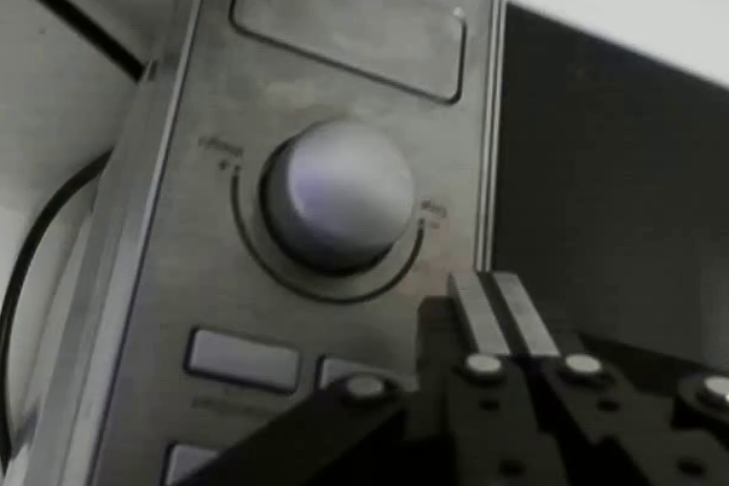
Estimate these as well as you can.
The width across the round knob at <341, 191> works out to 3.3 cm.
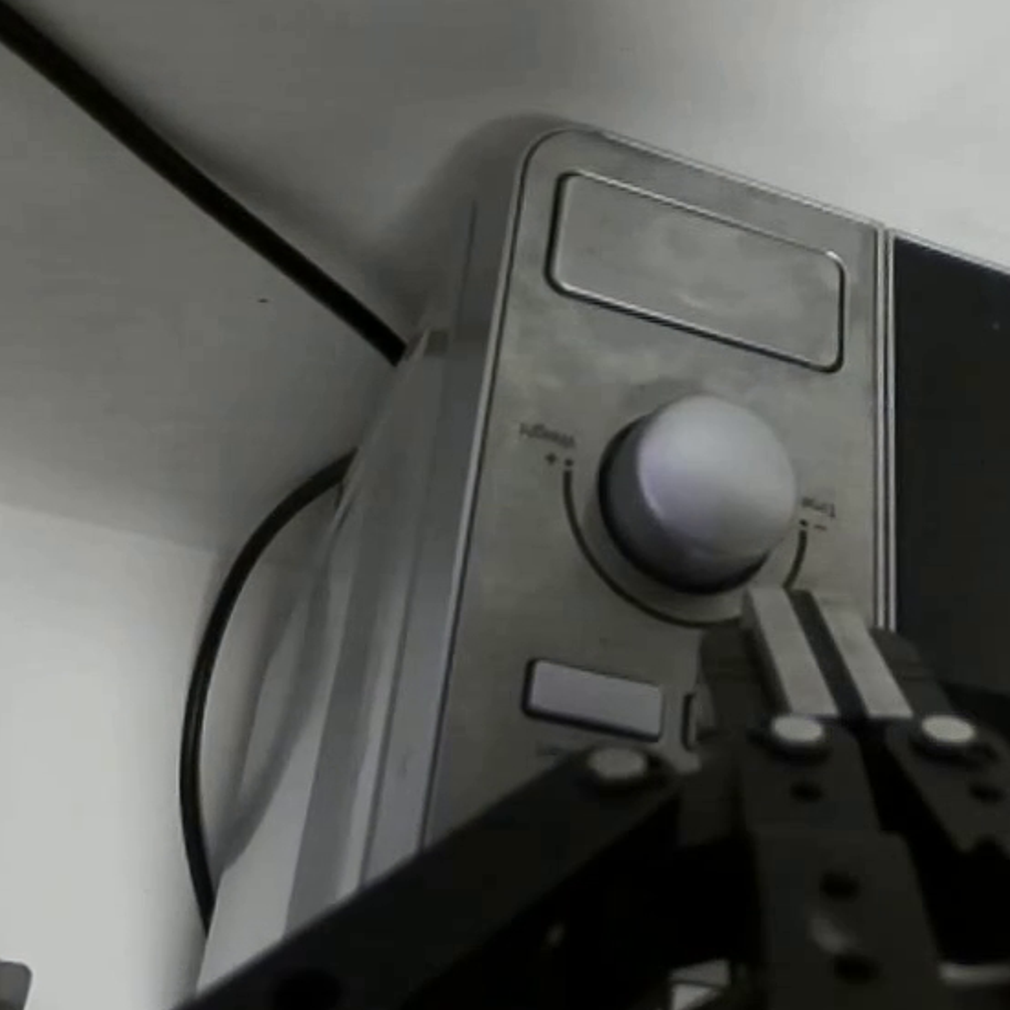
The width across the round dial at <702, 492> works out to 3.3 cm.
